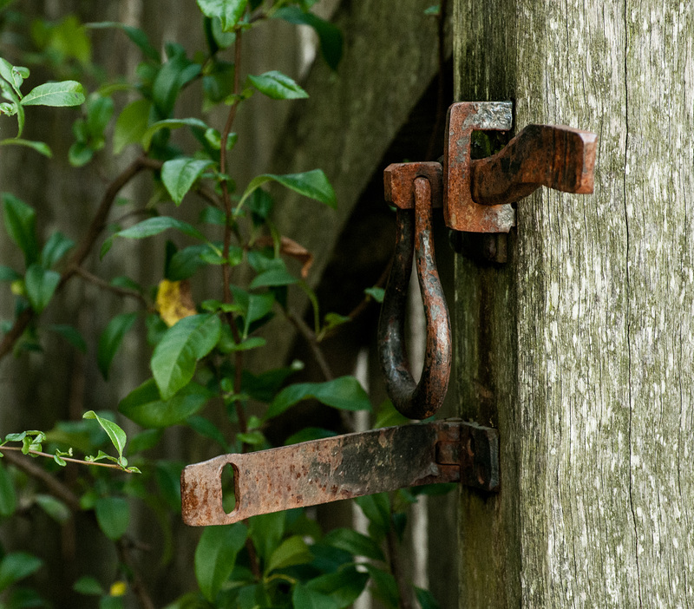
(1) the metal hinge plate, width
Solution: 0.023 meters
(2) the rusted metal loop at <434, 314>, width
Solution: 0.024 meters
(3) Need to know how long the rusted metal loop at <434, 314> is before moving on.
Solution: 0.085 meters
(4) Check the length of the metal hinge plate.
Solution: 0.116 meters
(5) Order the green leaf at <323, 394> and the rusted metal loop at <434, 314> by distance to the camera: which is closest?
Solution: the rusted metal loop
